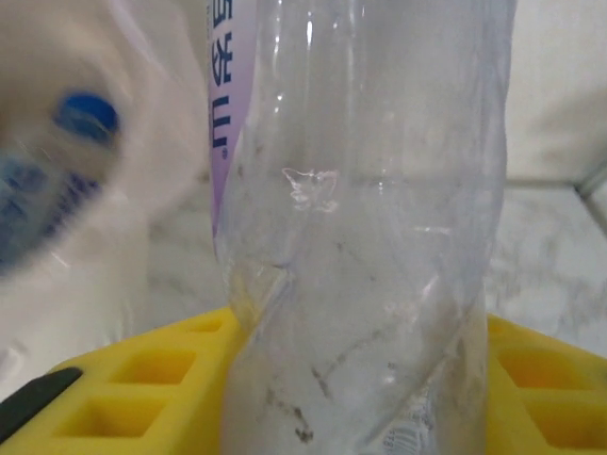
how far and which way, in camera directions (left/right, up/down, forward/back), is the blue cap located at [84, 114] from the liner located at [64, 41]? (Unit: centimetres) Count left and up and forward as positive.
-1.1, -4.4, 0.3

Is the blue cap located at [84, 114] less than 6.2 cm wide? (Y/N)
Y

